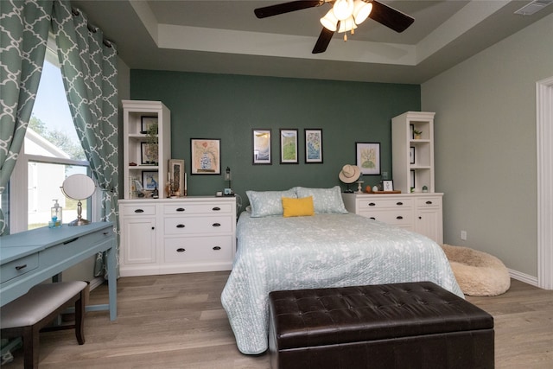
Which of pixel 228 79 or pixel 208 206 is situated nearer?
pixel 208 206

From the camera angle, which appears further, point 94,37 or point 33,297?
point 94,37

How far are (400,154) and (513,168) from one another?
1256mm

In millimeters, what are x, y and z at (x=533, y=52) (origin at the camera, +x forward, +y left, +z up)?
(2432, -2603, 1339)

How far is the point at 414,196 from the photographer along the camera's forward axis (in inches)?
133

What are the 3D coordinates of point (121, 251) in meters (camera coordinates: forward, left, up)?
(2.77, 1.79, -0.77)

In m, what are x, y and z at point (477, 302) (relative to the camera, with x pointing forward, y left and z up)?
(2.11, -1.76, -1.04)

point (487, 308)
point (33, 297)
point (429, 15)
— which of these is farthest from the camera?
point (429, 15)

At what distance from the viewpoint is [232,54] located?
9.57 ft

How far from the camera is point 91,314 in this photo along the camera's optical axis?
1.98 metres

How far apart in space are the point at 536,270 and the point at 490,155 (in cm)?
130

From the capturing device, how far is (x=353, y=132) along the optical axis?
3.76m

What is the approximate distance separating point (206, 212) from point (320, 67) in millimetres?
2445

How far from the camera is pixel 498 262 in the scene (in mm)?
2457

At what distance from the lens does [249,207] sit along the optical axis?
334cm

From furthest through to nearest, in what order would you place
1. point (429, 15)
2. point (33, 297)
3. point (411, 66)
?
point (411, 66)
point (429, 15)
point (33, 297)

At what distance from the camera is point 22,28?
1511mm

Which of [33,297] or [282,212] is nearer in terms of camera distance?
[33,297]

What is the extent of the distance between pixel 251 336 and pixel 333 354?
1.82 feet

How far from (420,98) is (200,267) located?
4208 mm

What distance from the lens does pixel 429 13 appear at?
263cm

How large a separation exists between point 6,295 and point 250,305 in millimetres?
1125

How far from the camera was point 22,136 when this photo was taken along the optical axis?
1508mm
